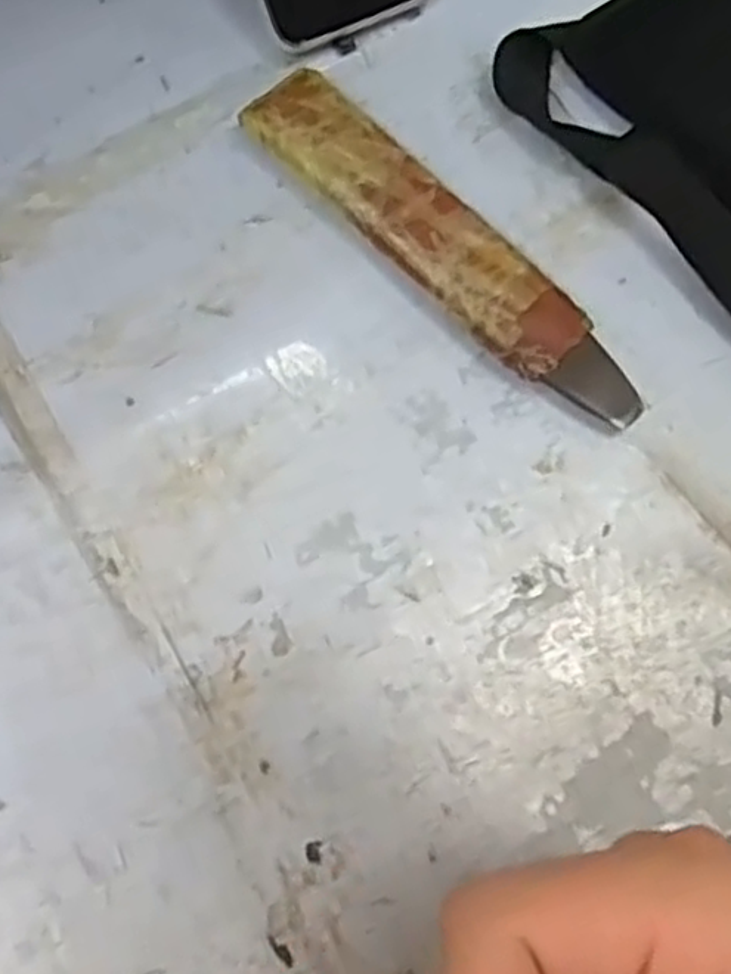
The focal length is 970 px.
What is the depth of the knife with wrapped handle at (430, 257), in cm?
36.9
